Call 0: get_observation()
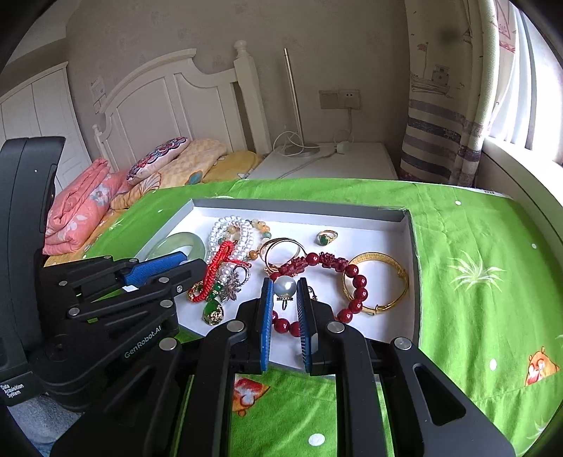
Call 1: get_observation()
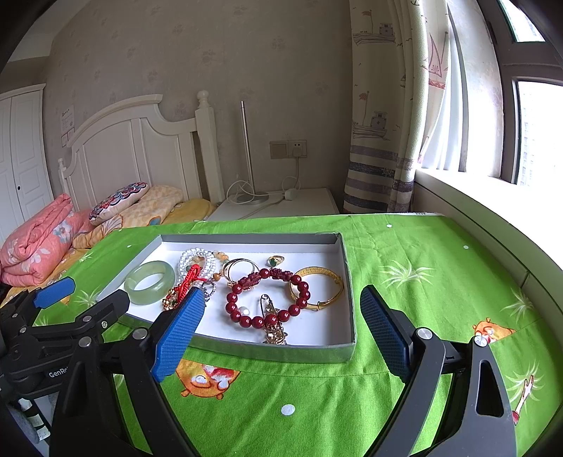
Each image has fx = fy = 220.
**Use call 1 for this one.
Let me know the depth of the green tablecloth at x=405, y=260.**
26 centimetres.

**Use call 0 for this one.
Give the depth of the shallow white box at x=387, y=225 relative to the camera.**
22 centimetres.

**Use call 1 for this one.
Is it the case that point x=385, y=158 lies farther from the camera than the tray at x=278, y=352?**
Yes.

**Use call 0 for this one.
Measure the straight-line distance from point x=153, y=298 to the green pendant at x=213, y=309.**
9 centimetres.

